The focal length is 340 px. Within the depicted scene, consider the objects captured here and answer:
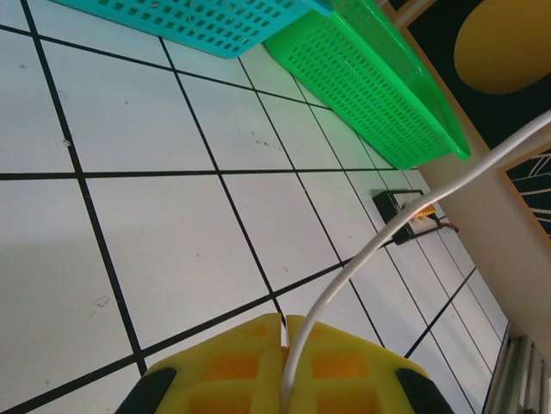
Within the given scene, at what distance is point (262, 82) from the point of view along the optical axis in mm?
379

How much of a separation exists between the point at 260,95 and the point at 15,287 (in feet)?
0.935

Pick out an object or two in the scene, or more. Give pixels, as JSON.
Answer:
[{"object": "cable", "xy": [361, 259]}]

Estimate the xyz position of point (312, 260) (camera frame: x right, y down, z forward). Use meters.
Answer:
(0.033, 0.044, 0.287)

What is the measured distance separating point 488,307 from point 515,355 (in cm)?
7.9

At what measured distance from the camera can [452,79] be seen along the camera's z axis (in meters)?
0.651

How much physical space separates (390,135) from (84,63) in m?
0.386

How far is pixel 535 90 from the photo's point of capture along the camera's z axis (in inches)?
22.56

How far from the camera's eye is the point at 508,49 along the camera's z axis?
592 mm

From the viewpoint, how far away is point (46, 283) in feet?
0.491

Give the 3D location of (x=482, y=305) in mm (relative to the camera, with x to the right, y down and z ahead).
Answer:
(320, 148, 517)

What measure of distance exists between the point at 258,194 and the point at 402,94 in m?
0.243

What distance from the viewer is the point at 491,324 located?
50.3cm

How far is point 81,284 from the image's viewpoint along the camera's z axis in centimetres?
15.9

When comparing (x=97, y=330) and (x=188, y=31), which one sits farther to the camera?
(x=188, y=31)

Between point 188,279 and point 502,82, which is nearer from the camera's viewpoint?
point 188,279

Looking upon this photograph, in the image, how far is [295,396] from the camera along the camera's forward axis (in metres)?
0.057

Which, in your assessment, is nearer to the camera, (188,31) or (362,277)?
(188,31)
